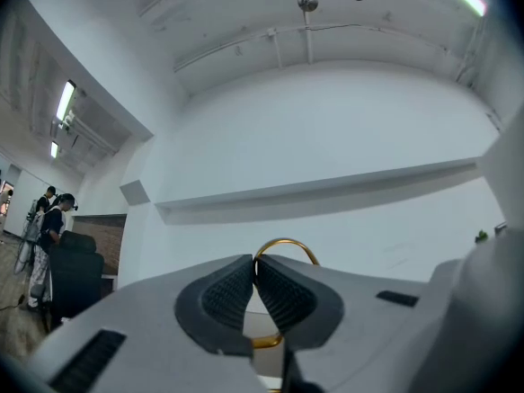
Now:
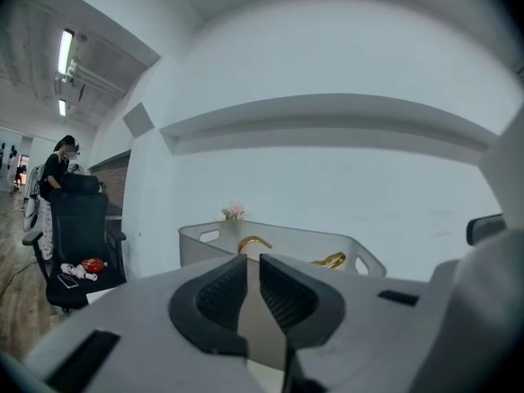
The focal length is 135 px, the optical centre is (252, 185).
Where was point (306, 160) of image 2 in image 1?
[274, 231]
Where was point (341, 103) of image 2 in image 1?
[294, 187]
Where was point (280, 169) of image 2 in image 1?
[256, 239]
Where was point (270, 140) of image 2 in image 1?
[247, 217]
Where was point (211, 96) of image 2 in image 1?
[199, 183]
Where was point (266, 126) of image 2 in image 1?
[243, 205]
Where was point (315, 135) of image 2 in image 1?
[279, 210]
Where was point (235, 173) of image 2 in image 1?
[222, 243]
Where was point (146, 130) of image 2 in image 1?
[142, 202]
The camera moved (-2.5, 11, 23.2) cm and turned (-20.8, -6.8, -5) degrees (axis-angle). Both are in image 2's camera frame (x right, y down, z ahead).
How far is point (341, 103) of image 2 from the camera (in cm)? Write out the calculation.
Match in image 1: (294, 187)
Lens distortion: too large to triangulate
Depth by eye ≈ 44.4 cm
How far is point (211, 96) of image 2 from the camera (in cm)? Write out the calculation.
Match in image 1: (199, 183)
Lens distortion: too large to triangulate
Depth by eye ≈ 63.7 cm
